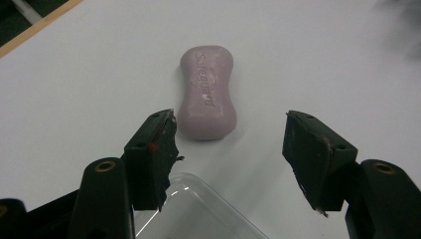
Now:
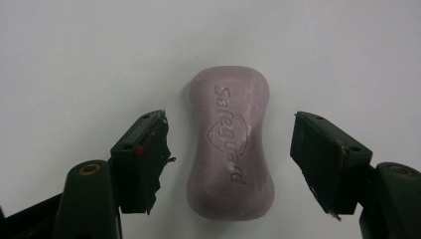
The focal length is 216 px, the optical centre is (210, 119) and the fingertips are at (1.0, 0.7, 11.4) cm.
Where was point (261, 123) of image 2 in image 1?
[228, 77]
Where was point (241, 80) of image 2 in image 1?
[212, 49]
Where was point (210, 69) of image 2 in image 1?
[193, 47]
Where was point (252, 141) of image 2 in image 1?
[219, 83]
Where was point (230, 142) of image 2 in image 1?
[204, 83]
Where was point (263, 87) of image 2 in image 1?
[227, 55]
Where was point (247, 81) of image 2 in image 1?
[216, 50]
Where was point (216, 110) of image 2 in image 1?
[196, 66]
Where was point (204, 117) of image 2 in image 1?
[188, 72]
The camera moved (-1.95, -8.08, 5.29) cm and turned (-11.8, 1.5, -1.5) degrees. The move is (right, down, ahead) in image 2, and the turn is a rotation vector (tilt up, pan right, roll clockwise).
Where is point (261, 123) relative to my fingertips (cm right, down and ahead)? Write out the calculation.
Match in image 1: (228, 77)
Lens distortion: small
Without the rotation = (228, 77) rotated by (11.8, -1.5, 1.5) degrees = (225, 29)
Disparity in y = 29 - 123 = -94 px
Pixels from centre = 29 - 119 = -90 px
Depth = (focal length * move down - pixels from centre * move ahead) / disparity = (216 * (-8.08) - (-90) * 5.29) / (-94) = (-1745.28 - (-476.1)) / (-94) = -1269.18 / (-94) = 13.5 cm
Right of the camera = (x - centre x) * depth / focal length = (261 - 210) * 13.5 / 216 = 3.2 cm
Down from the camera = (y - centre y) * depth / focal length = (123 - 119) * 13.5 / 216 = 0.2 cm
Offset = (right, down, depth) - fingertips = (3.2, 0.2, 13.5) - (1.0, 0.7, 11.4) = (2.2, -0.5, 2.1) cm
Would closing now pinch that exact spot? no
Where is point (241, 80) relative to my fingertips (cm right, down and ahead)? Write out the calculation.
Match in image 1: (212, 49)
Lens distortion: small
Without the rotation = (212, 49) rotated by (11.8, -1.5, 1.5) degrees = (209, -4)
Disparity in y = -4 - 80 = -84 px
Pixels from centre = -4 - 119 = -123 px
Depth = (focal length * move down - pixels from centre * move ahead) / disparity = (216 * (-8.08) - (-123) * 5.29) / (-84) = (-1745.28 - (-650.67)) / (-84) = -1094.61 / (-84) = 13.0 cm
Right of the camera = (x - centre x) * depth / focal length = (241 - 210) * 13.0 / 216 = 1.9 cm
Down from the camera = (y - centre y) * depth / focal length = (80 - 119) * 13.0 / 216 = -2.3 cm
Offset = (right, down, depth) - fingertips = (1.9, -2.3, 13.0) - (1.0, 0.7, 11.4) = (0.9, -3.0, 1.6) cm
Would closing now pinch that exact spot? no
